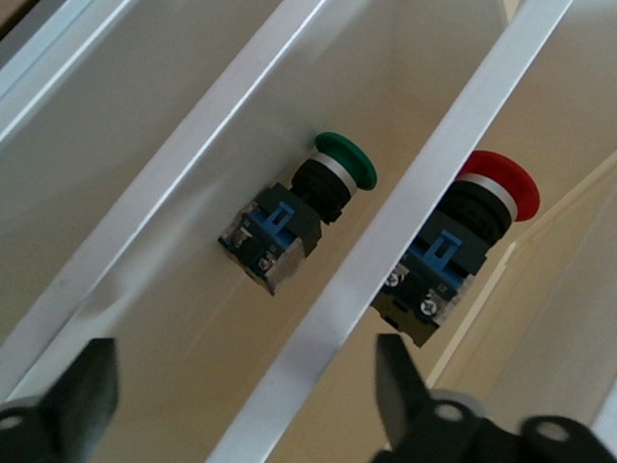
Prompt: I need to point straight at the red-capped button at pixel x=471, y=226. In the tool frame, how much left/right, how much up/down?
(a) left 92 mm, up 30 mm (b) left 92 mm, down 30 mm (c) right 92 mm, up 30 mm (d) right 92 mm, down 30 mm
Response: c

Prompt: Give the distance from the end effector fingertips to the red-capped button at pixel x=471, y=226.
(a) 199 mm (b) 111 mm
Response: b

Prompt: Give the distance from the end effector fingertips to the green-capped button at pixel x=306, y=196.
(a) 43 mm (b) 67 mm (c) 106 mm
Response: c

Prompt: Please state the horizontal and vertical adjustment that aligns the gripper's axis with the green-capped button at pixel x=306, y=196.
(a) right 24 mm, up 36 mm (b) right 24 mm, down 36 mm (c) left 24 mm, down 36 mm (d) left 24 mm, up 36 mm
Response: a

